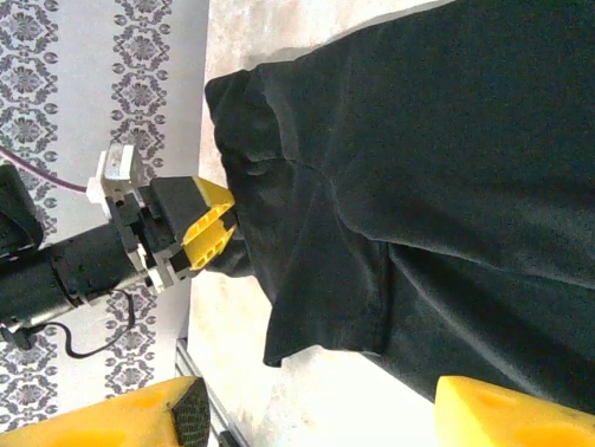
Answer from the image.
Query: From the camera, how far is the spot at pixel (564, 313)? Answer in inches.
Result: 7.7
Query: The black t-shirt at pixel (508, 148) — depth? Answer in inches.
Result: 8.5
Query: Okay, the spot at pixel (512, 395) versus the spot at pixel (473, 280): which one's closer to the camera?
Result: spot at pixel (512, 395)
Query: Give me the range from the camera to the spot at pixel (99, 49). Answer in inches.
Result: 23.5
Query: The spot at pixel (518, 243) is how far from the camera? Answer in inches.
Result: 8.1
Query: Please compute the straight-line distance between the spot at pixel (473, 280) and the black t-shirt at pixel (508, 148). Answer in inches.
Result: 2.7
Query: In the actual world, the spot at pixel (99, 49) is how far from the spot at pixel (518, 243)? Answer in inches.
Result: 22.6
